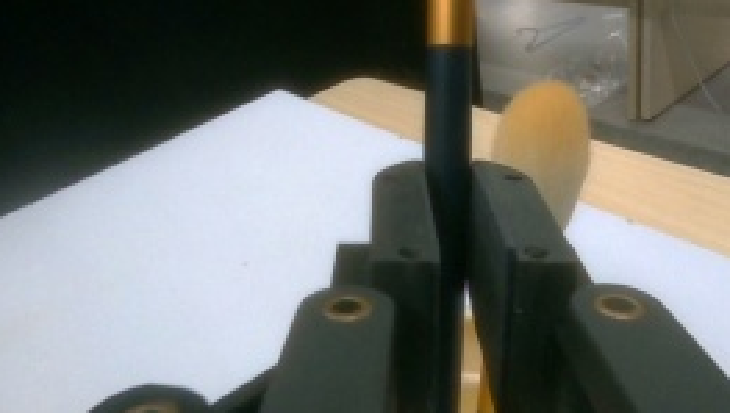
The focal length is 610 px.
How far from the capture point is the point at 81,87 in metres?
0.79

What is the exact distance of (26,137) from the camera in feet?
2.46

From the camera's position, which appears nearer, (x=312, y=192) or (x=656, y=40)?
(x=312, y=192)

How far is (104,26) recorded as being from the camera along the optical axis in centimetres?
78.4

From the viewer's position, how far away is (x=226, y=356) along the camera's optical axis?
0.32 meters

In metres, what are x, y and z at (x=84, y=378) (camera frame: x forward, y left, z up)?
(0.323, 0.145, -0.089)

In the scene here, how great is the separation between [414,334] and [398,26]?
1.23 metres

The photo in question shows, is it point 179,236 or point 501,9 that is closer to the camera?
point 179,236

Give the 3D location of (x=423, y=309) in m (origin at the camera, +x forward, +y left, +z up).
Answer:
(0.074, -0.007, -0.012)

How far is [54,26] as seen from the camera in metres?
0.74

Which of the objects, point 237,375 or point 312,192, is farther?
point 312,192

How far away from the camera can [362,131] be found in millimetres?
493

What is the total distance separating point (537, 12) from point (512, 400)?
257.0 centimetres

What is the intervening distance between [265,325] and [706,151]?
1.56m

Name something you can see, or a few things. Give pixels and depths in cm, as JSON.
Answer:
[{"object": "wooden spoon", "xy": [545, 145], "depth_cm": 13.8}]

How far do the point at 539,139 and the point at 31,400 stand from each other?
29.8 cm

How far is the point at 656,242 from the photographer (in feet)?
1.04

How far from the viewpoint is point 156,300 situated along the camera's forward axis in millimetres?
365
